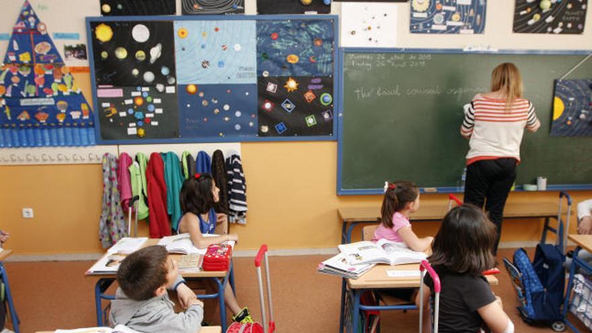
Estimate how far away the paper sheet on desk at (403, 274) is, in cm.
216.0
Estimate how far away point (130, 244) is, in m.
2.660
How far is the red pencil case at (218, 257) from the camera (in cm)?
228.7
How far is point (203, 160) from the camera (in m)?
3.832
